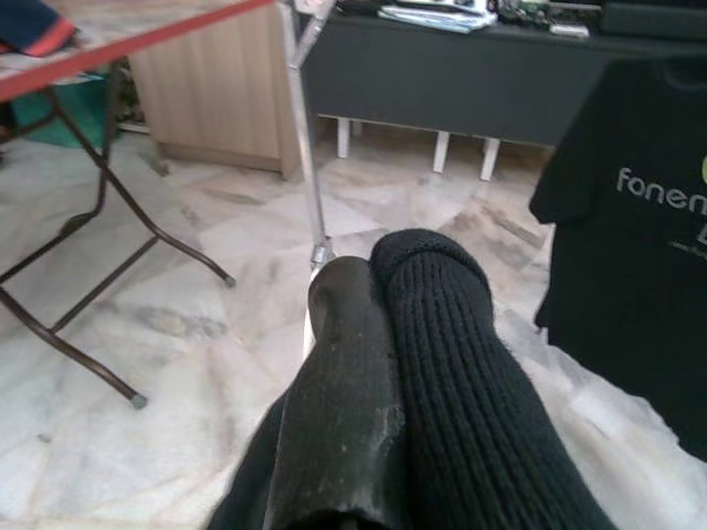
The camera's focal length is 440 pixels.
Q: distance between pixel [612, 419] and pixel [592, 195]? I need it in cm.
54.3 centimeters
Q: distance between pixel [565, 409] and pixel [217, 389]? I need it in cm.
75.6 centimeters
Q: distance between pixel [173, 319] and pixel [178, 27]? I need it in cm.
70.1 centimeters
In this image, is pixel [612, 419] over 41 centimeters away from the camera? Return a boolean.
True
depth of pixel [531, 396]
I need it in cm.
7.1 centimeters
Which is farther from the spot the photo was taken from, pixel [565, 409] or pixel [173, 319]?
Pixel [173, 319]
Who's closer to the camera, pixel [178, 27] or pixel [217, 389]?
Pixel [178, 27]
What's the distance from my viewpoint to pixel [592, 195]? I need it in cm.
67.1 centimeters
